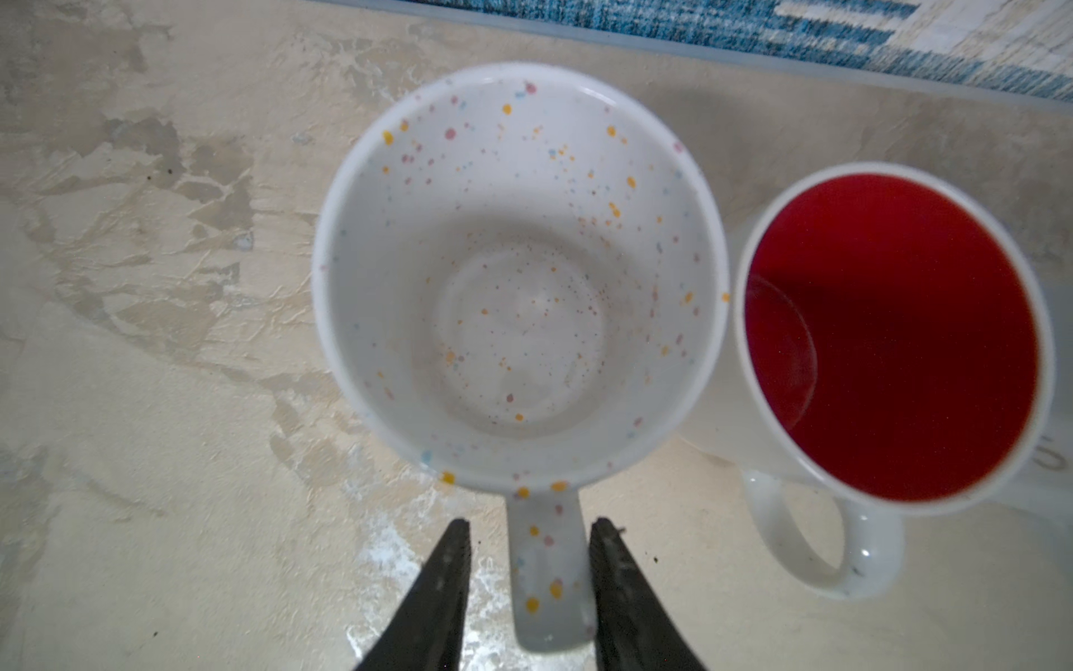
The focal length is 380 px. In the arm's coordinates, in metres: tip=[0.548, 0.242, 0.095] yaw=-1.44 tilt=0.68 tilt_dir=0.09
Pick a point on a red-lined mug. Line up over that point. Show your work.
Red-lined mug: pixel (884, 257)
Where the gripper would land: (526, 546)
Gap right in the picture ≈ 0.119 m
Gap up in the picture ≈ 0.076 m
Picture right, in the arm's axes = (cos(yaw), sin(yaw)) = (cos(-1.44), sin(-1.44)) = (0.130, -0.991)
Picture up, in the arm's axes = (-sin(yaw), cos(yaw)) = (0.991, 0.130)
Move = gap right × picture right + gap up × picture up = 0.119 × (0.130, -0.991) + 0.076 × (0.991, 0.130) = (0.091, -0.108) m
Target = tip + move = (0.548, 0.242) + (0.091, -0.108) = (0.639, 0.134) m
Distance to move = √(0.091² + (-0.108)²) = 0.141 m
Lined up before moving (within 0.02 m)? 0.141 ≥ 0.02, so no
